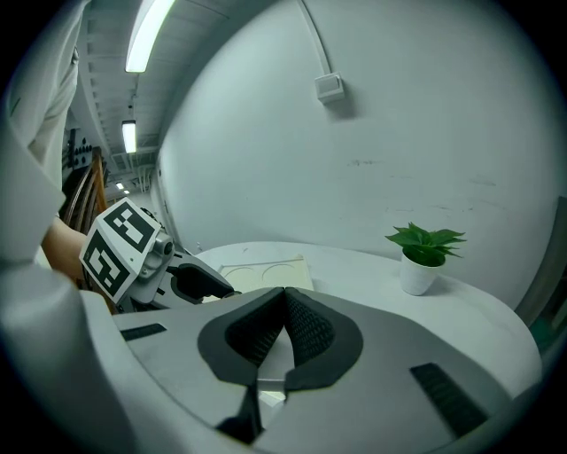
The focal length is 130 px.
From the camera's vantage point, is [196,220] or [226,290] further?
[196,220]

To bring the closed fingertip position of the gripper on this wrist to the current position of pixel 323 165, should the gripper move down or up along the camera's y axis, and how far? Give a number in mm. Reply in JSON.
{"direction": "up", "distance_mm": 265}

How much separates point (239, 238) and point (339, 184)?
0.754 m

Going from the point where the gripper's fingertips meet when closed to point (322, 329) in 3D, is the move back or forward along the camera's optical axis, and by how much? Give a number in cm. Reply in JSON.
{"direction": "back", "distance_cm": 4.7}

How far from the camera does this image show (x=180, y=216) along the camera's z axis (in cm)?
188.6

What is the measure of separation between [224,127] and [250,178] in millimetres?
399

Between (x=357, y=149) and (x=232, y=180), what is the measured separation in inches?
27.16

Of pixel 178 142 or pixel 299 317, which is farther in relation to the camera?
pixel 178 142

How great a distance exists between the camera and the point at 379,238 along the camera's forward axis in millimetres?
412

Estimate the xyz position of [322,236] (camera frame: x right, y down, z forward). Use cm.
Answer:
(16.1, 5.0, 54.7)

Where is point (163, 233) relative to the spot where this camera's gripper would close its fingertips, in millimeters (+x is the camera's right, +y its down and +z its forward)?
(-150, -41, 35)

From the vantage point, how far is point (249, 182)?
699mm

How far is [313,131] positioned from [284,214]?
0.365 meters

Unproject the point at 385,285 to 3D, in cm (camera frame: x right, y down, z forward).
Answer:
(27.7, 16.7, 29.3)

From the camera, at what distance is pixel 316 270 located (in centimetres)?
41.5

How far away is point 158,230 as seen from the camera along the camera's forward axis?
13.7 cm

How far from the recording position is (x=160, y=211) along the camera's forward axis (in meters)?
3.224

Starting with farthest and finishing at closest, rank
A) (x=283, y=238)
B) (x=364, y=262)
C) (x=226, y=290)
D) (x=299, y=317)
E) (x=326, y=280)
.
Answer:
(x=283, y=238), (x=364, y=262), (x=326, y=280), (x=226, y=290), (x=299, y=317)

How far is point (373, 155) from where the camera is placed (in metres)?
0.346

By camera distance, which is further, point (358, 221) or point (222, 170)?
point (222, 170)

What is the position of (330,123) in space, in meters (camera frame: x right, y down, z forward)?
(0.162, -0.344, 0.382)

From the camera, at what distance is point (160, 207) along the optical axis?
119.31 inches

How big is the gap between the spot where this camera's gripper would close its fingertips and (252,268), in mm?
260

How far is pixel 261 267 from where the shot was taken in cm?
34.6

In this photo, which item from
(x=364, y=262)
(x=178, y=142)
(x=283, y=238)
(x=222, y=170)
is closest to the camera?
(x=364, y=262)

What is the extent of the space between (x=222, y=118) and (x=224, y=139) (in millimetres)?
145

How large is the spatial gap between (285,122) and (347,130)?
25.2cm
